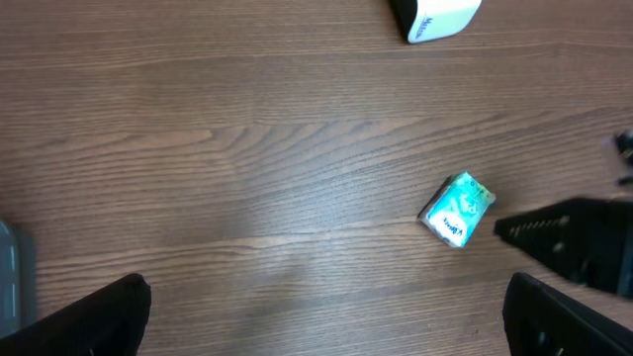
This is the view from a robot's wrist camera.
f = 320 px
Find the depth of the surface at (503, 133). Reply in plain English.
Answer:
It's about 411 millimetres away.
The surface at (204, 25) vs the surface at (155, 310): is the first one nearer the camera?
Answer:
no
In this picture, how far from the camera is the surface at (322, 199)? Reply in plain English.
Answer:
Somewhere near 359 millimetres.
Tell me the distance between the camera and the surface at (213, 214). Reply in plain English.
Answer:
338 millimetres from the camera.
Taking the surface at (381, 336) as the reference, how far behind it is the surface at (456, 119) in depth? Reply in plain English.
Answer:
66 millimetres, approximately.
Say how far the surface at (213, 214) is from the surface at (155, 310). Reply in plain English.
Answer:
The distance is about 107 millimetres.
